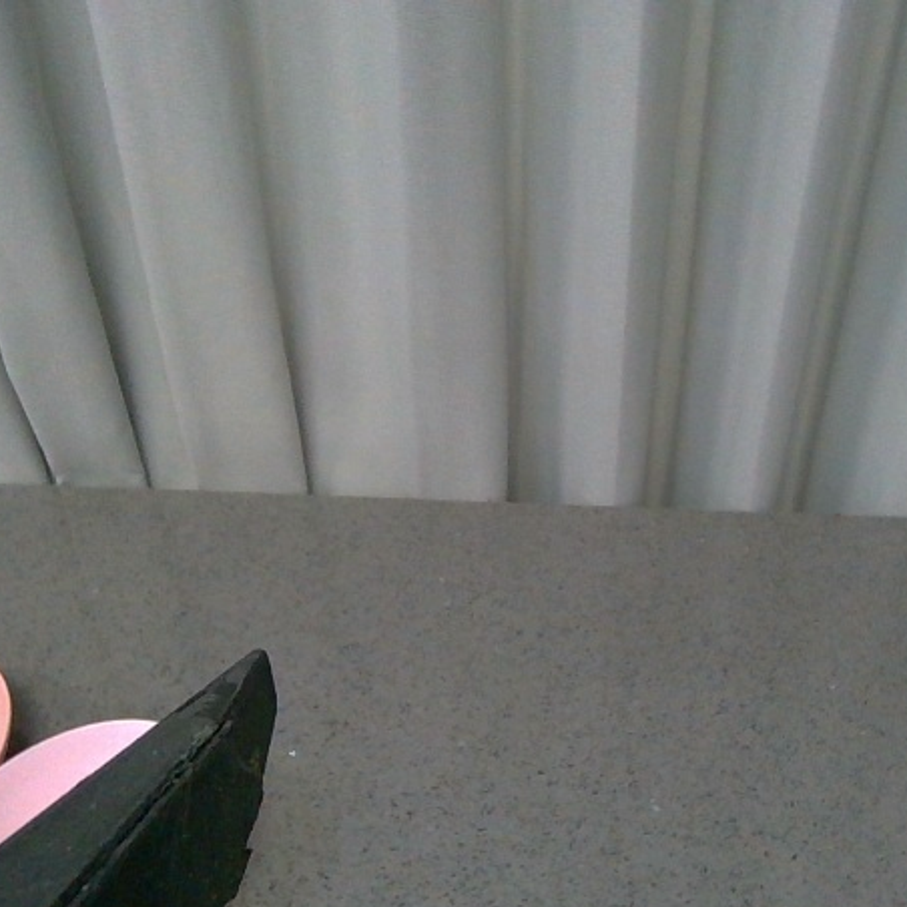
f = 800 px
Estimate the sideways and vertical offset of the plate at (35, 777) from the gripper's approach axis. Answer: Left by 24.6 centimetres / down by 24.5 centimetres.
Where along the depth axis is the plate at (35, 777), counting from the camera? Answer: 38.6 centimetres.
